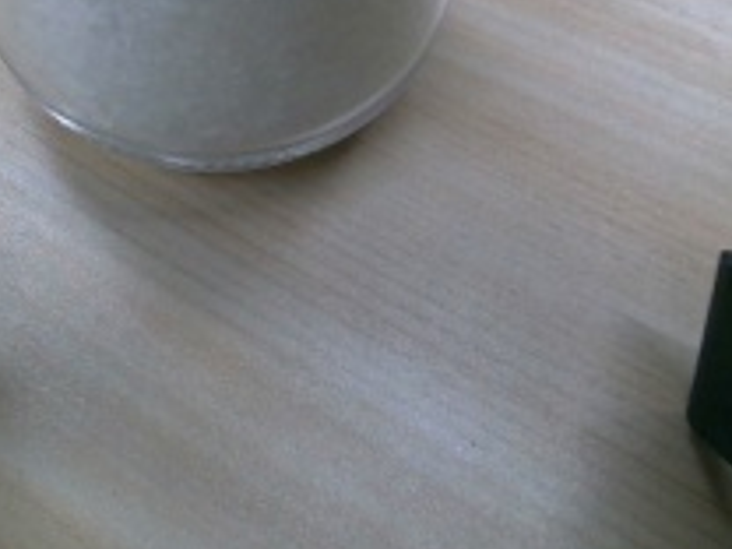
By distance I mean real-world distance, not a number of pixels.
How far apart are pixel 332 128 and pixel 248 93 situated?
1.9 centimetres

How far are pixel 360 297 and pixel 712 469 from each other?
0.060 meters

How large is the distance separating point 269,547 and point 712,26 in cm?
13.5

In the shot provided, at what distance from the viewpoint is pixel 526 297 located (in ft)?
0.451

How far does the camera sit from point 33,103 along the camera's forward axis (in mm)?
142

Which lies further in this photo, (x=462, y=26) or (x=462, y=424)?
(x=462, y=26)

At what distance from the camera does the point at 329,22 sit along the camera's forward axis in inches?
4.24

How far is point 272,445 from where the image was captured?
0.400ft

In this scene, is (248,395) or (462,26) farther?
(462,26)

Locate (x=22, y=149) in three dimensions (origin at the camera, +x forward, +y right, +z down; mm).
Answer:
(137, -65, -24)

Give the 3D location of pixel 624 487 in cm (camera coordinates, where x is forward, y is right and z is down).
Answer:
(12.6, 3.9, 3.2)

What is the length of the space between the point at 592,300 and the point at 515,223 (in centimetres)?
1.9

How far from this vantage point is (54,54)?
111mm

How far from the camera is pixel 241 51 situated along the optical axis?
0.106 meters

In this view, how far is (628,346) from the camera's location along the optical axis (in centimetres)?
13.6

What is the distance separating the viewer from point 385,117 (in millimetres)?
149

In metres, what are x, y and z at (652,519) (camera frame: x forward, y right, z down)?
(0.125, 0.042, 0.037)

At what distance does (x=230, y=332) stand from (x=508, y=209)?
0.055 meters

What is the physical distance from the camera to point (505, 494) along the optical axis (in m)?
0.124

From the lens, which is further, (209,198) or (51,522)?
(209,198)
